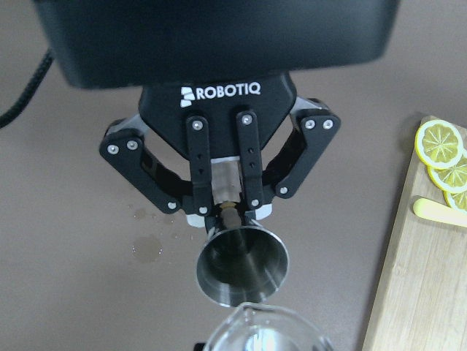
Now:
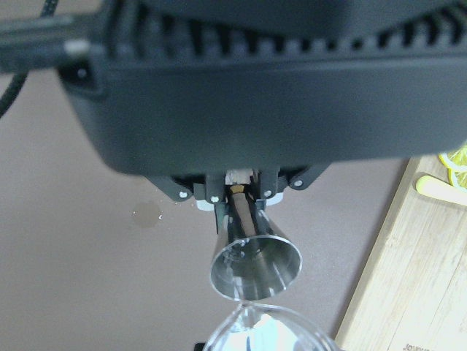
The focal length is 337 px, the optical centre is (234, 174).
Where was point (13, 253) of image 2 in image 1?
[14, 293]
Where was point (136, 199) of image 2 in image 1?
[137, 233]
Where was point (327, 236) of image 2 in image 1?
[331, 267]
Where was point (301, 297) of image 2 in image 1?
[311, 335]
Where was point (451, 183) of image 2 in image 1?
[449, 205]
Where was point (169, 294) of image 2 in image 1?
[170, 335]
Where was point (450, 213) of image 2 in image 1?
[454, 237]
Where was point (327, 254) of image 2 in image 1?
[333, 287]
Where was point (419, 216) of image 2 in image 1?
[422, 241]
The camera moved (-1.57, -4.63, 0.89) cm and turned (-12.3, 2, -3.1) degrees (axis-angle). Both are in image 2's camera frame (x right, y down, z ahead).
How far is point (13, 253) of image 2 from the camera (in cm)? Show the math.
In image 1: (14, 293)
Lens distortion: small
Without the rotation = (14, 293) rotated by (12.3, -2, 3.1) degrees = (4, 206)
Shift in y = 206 − 253 = -47 px
Pixels from centre = 206 − 174 = 32 px
Depth = (focal length × move down − pixels from centre × move ahead) / shift = (337 × (-4.63) − 32 × 0.89) / (-47) = (-1560.31 − 28.48) / (-47) = -1588.79 / (-47) = 33.8 cm
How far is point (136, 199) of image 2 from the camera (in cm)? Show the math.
In image 1: (137, 233)
Lens distortion: small
Without the rotation = (137, 233) rotated by (12.3, -2, 3.1) degrees = (124, 155)
Shift in y = 155 − 199 = -44 px
Pixels from centre = 155 − 174 = -19 px
Depth = (focal length × move down − pixels from centre × move ahead) / shift = (337 × (-4.63) − (-19) × 0.89) / (-44) = (-1560.31 − (-16.91)) / (-44) = -1543.4 / (-44) = 35.1 cm
